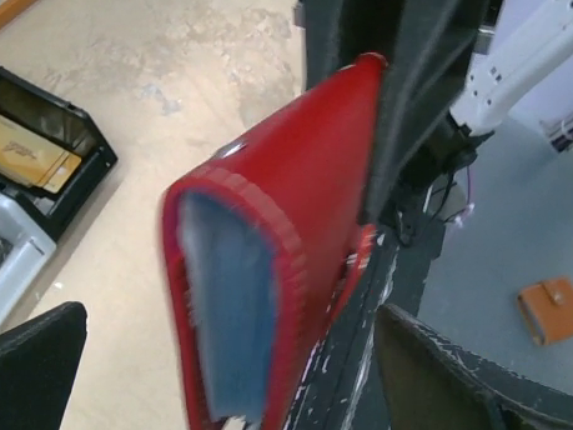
The distance from the camera to point (25, 419) is 104 millimetres.
The distance from the camera to the gold block at (8, 149) is 498 millimetres.
The distance from the camera to point (413, 384) is 114 millimetres.
The distance from the camera to point (507, 90) is 523 millimetres.
